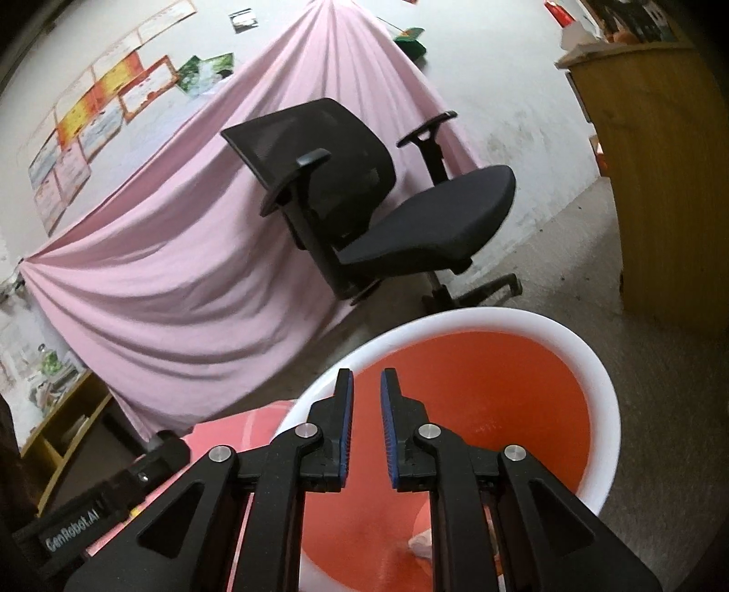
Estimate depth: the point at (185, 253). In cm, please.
81.6
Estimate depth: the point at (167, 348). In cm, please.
84.2
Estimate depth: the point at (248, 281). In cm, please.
89.7
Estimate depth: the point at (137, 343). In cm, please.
79.9
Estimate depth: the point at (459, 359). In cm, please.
27.4
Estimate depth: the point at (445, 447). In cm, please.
7.1
